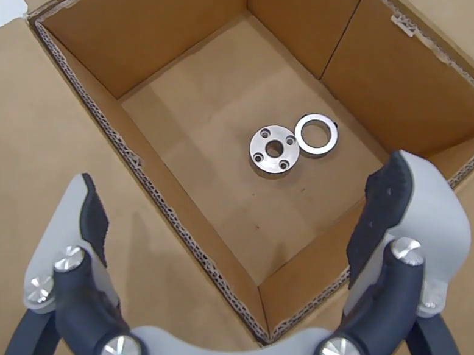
Question: Would the round metal flange at pixel (275, 151) go between two walls 30 millimeters apart? Yes or no?
Answer: No

